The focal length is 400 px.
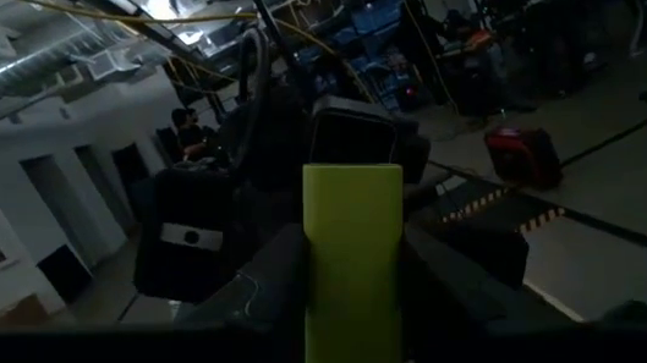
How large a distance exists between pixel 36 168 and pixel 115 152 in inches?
39.66

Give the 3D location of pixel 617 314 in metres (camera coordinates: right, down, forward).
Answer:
(0.365, 0.166, 0.503)

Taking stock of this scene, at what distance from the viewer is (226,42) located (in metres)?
5.345

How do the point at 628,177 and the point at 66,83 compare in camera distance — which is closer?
the point at 628,177

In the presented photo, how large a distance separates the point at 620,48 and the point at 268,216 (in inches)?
188.22

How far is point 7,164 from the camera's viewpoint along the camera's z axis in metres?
4.974

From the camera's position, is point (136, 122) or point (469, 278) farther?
point (136, 122)

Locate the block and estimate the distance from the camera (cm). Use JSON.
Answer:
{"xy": [350, 253], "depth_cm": 9.5}

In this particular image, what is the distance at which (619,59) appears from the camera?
3.847m

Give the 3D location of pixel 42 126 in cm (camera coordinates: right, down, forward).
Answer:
(-397.0, -77.6, 545.0)

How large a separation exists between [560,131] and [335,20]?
322.6 centimetres

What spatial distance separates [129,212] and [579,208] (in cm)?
564.8

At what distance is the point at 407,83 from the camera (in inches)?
212.35

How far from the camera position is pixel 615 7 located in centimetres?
367.1

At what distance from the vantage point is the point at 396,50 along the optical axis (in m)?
5.330

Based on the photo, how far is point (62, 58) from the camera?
4.024 m

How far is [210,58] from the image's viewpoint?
17.327 feet

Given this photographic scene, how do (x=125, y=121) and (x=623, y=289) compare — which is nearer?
(x=623, y=289)
